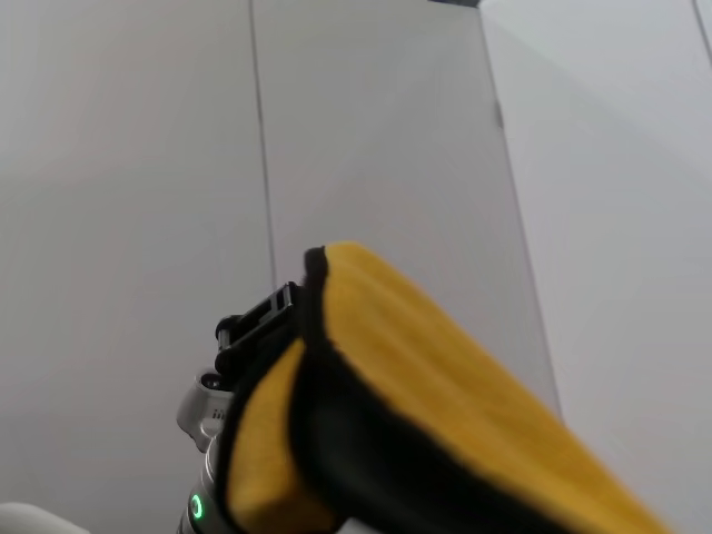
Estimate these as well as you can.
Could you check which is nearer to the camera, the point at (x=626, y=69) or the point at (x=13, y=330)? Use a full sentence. Between the point at (x=626, y=69) and the point at (x=13, y=330), the one more in the foreground is the point at (x=13, y=330).
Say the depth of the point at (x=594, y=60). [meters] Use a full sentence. Relative to the camera, the point at (x=594, y=60) sits at a depth of 0.91 m.
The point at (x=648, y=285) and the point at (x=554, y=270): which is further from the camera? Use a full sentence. Between the point at (x=648, y=285) and the point at (x=554, y=270), the more distant from the lens is the point at (x=554, y=270).
